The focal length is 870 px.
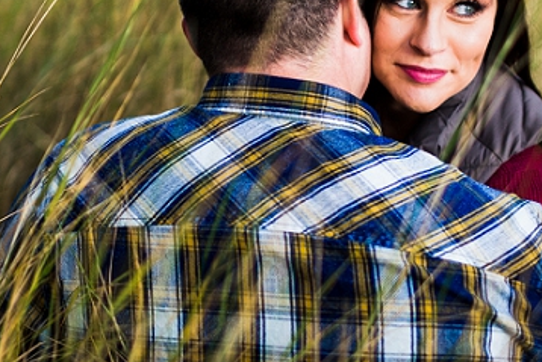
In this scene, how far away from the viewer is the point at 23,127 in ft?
8.38

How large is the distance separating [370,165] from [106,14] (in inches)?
77.2

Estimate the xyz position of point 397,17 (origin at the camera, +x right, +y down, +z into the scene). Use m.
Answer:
(0.28, -0.37, 1.96)

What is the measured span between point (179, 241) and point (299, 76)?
1.04ft

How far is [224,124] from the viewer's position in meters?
1.30

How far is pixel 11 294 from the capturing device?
1263mm

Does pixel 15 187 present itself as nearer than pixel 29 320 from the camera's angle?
No

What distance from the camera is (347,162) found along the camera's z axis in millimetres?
1243

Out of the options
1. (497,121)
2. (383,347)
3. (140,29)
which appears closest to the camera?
(383,347)

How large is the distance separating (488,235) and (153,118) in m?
0.53

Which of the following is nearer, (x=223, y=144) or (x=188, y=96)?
(x=223, y=144)

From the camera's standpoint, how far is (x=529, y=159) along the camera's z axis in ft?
5.94

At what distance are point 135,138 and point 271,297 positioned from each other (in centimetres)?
32

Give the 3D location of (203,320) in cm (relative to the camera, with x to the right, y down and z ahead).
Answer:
(-10, 20, 126)

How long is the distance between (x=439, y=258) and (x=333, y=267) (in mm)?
142

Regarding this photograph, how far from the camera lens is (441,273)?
121cm

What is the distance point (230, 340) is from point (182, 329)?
81 millimetres

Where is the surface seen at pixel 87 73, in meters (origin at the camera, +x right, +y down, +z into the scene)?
(-0.59, -0.35, 2.77)

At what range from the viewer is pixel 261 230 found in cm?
121

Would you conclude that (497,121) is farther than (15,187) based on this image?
No

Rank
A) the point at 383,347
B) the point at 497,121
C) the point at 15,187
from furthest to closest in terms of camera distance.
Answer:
the point at 15,187
the point at 497,121
the point at 383,347

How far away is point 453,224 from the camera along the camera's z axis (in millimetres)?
1220

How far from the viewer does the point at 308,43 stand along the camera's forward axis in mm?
1347
